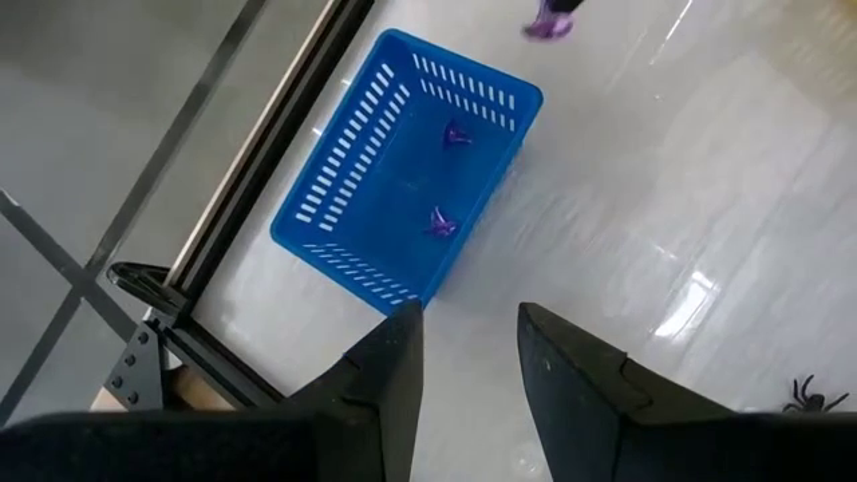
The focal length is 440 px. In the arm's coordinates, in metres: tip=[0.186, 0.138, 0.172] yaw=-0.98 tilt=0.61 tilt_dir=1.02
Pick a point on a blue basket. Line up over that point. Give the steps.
Blue basket: at (382, 173)
Spot straight below the gripper: (526, 328)
Gap right in the image ~ -0.098 m
Gap up in the image ~ 0.111 m
Image right, in the arm's axes = (cos(yaw), sin(yaw)) = (cos(-0.98), sin(-0.98)) = (0.557, -0.830)
Image up, in the arm's axes = (-sin(yaw), cos(yaw)) = (0.830, 0.557)
Move = gap right * image right + gap up * image up = -0.098 * (0.557, -0.830) + 0.111 * (0.830, 0.557) = (0.038, 0.143) m
New position = tip + move = (0.186, 0.138) + (0.038, 0.143) = (0.224, 0.281) m
Length of the move = sqrt(0.038**2 + 0.143**2) = 0.148 m
Lined up before the move (within 0.02 m)? 0.148 >= 0.02, so no
